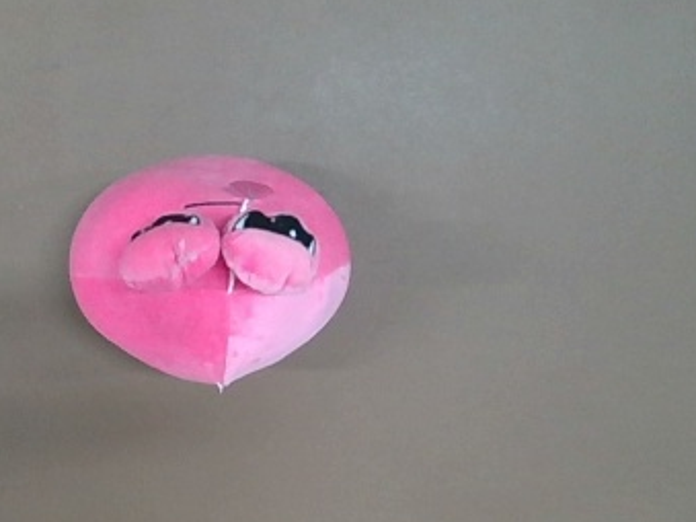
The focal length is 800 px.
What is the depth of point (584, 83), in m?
0.588
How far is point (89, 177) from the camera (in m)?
0.606
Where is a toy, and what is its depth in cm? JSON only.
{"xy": [210, 259], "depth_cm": 43.3}
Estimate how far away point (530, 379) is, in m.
0.629
